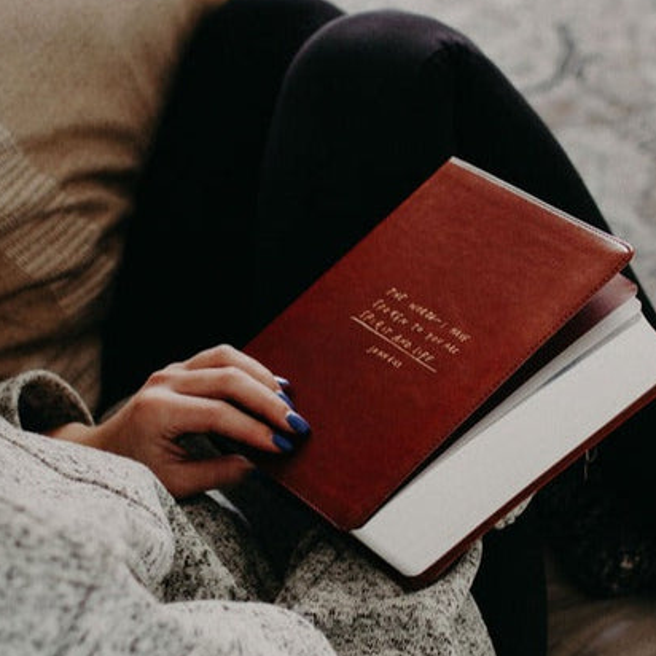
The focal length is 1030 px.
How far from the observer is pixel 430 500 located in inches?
21.1

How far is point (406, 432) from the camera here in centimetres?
55

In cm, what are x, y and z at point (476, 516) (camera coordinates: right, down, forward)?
(8, 10, 53)

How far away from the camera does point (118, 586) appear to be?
39 cm

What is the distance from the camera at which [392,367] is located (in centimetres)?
57

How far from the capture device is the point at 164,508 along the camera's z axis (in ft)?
1.85

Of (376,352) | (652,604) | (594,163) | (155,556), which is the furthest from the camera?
(594,163)

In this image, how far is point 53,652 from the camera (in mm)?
375

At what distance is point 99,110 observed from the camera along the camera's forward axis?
0.76 meters

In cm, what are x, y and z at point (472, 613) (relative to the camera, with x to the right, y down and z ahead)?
(8, 16, 59)

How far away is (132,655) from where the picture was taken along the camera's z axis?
394 millimetres

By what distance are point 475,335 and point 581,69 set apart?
3.19 feet

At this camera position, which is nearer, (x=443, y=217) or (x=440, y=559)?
(x=440, y=559)

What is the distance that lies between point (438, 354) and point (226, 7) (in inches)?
16.1

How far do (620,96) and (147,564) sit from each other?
110cm

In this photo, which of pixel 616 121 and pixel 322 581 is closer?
pixel 322 581

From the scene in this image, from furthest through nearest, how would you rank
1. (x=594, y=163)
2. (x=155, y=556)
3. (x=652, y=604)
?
(x=594, y=163), (x=652, y=604), (x=155, y=556)

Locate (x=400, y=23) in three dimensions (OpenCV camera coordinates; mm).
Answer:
(51, -214, 716)

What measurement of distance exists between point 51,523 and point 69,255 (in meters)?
0.39

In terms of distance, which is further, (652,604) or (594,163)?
(594,163)

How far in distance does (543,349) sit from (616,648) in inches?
9.2

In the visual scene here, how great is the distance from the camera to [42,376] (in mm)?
661
